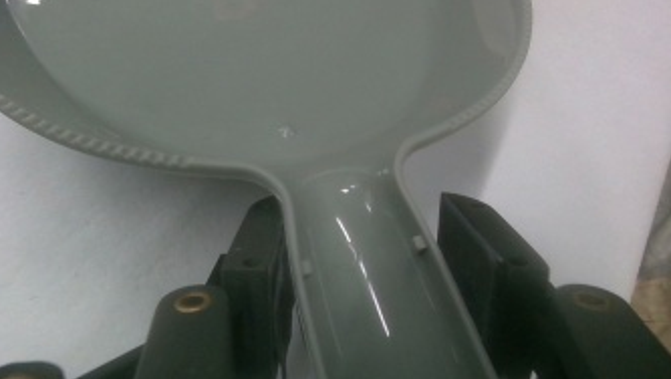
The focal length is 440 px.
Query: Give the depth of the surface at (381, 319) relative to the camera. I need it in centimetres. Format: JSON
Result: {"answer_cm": 8.2}
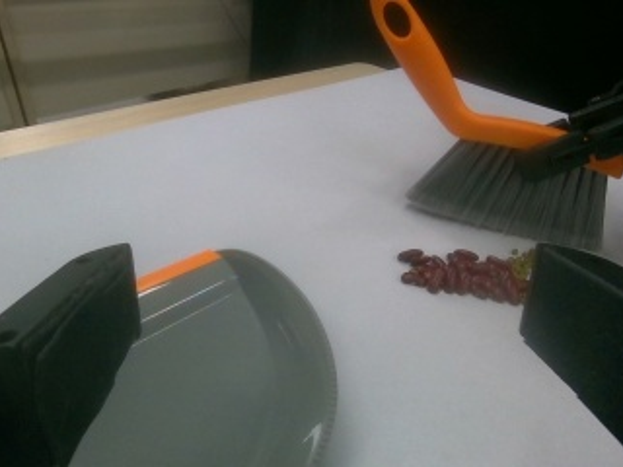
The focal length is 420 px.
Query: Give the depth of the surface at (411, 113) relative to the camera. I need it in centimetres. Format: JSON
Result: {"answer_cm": 51.3}
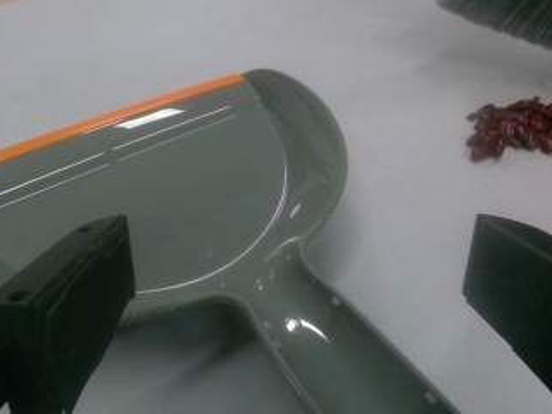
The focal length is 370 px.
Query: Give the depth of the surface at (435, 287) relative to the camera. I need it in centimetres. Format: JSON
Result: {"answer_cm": 16.0}
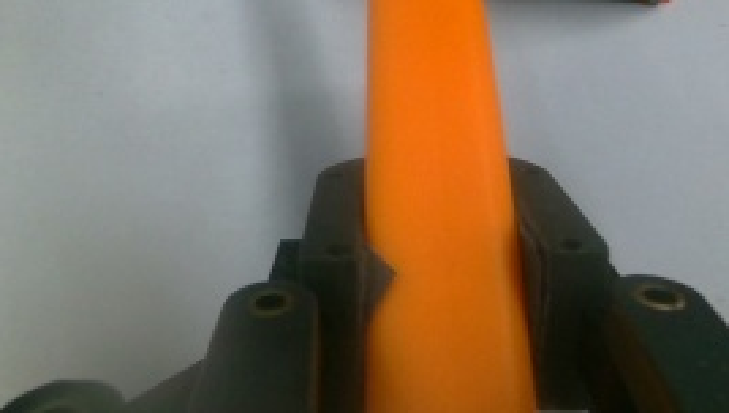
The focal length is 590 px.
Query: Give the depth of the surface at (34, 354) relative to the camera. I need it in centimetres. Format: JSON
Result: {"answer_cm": 13.7}
